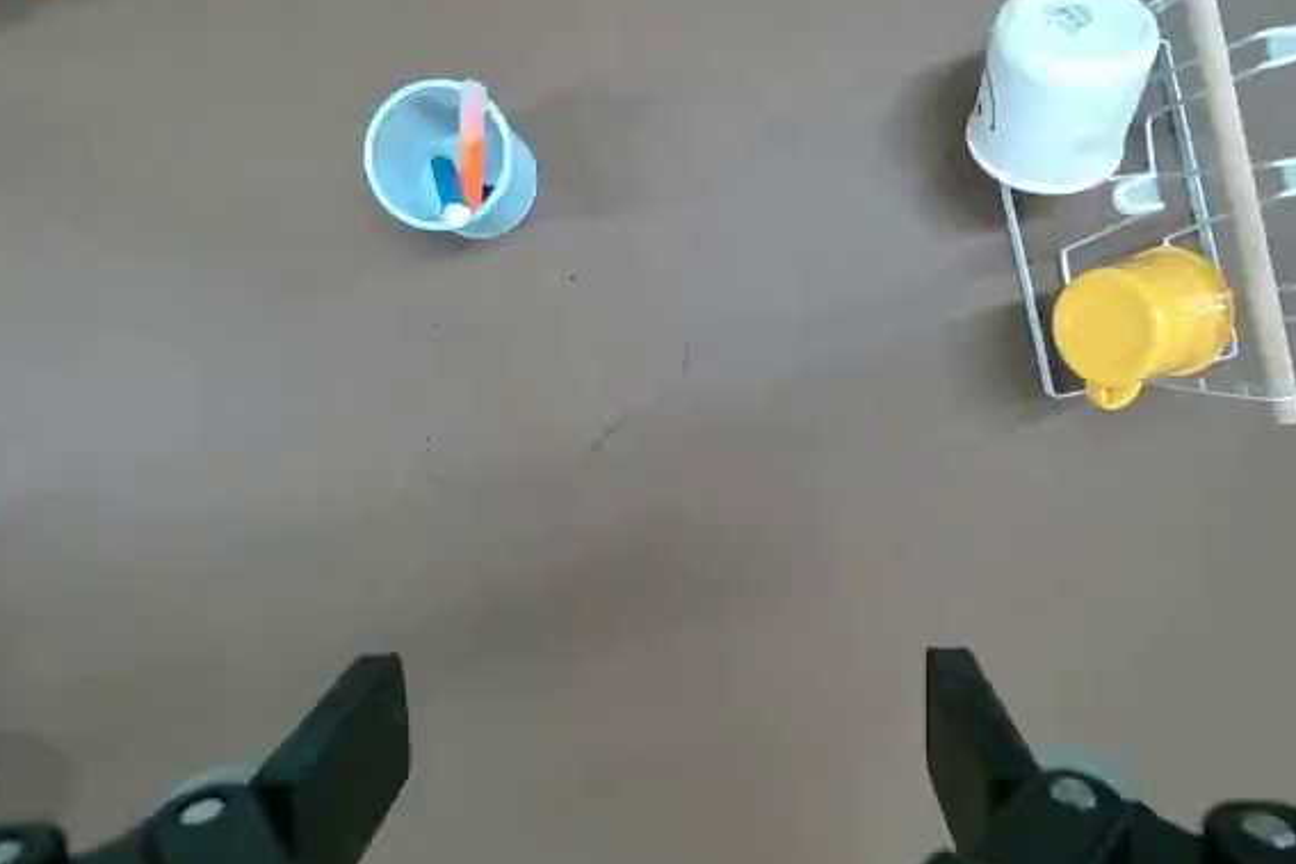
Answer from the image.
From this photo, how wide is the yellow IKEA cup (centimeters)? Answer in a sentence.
That'd be about 6.5 centimetres.
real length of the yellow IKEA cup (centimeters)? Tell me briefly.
Around 9.4 centimetres long.
